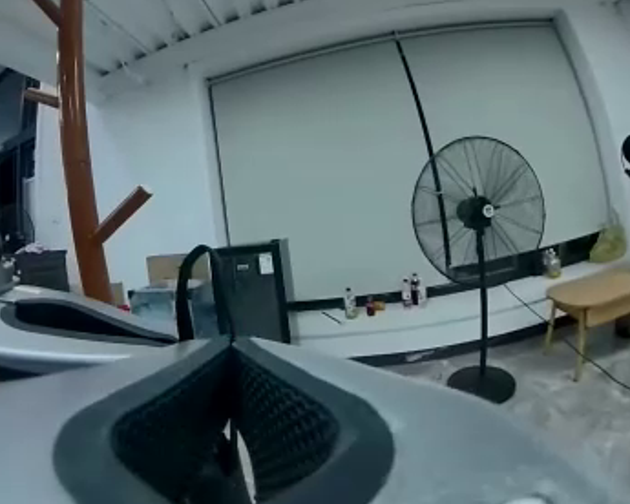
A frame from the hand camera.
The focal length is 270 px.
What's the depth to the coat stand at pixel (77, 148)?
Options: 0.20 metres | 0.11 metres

0.20 metres

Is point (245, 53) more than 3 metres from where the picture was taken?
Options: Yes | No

No

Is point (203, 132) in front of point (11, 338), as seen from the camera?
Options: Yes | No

No

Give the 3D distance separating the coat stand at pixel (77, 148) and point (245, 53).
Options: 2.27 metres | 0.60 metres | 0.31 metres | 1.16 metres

2.27 metres

